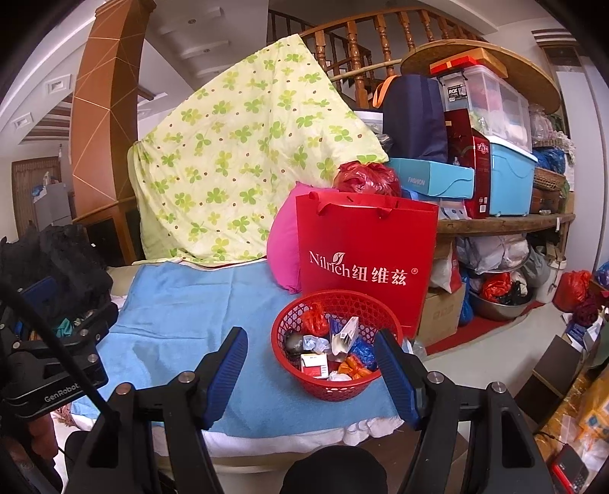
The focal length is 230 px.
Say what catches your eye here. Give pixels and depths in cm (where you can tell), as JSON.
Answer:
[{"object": "red mesh basket", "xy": [337, 386]}, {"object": "red paper bag", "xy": [365, 266], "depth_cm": 50.6}, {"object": "small red-and-white box", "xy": [314, 365], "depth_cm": 39.1}, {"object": "red plastic scrap", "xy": [315, 318], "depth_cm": 44.4}, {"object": "orange wrapper", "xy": [352, 367], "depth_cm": 41.3}, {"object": "blue towel", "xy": [190, 304], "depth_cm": 76.8}]

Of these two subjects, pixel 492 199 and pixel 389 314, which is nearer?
pixel 389 314

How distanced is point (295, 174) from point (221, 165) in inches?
19.31

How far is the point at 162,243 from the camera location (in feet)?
4.084

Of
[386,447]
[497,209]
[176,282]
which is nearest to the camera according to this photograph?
[386,447]

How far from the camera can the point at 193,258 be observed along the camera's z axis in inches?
43.28

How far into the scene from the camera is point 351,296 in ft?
1.665

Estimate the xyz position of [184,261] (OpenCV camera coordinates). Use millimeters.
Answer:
(-600, -32, 1024)

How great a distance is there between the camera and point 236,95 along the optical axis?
1.057m

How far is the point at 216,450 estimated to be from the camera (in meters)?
0.373

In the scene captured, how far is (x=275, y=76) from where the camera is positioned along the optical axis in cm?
96.9

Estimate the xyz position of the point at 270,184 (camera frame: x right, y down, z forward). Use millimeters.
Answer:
(-204, -456, 1210)

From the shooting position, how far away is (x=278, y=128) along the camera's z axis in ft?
3.205

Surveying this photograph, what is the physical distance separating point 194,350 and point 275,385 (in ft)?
0.832

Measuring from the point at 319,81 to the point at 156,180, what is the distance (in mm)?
1076

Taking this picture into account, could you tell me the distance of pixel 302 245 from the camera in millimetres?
619

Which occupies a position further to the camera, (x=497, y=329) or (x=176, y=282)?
(x=497, y=329)

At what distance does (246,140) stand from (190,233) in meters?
0.613
